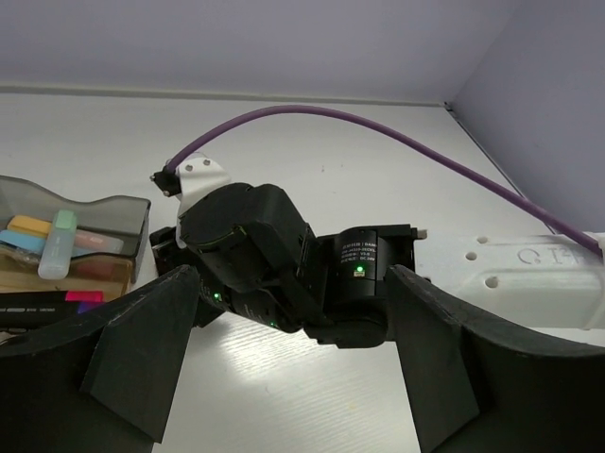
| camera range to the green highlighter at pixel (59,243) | 0.362 meters. |
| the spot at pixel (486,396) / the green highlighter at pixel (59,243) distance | 0.404 meters. |
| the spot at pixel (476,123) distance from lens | 0.944 meters. |
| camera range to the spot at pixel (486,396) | 0.068 meters. |
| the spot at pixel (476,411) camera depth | 0.071 meters. |
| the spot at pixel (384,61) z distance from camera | 0.802 meters. |
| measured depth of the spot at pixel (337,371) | 0.434 meters. |
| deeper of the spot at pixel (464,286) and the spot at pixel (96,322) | The spot at pixel (464,286). |
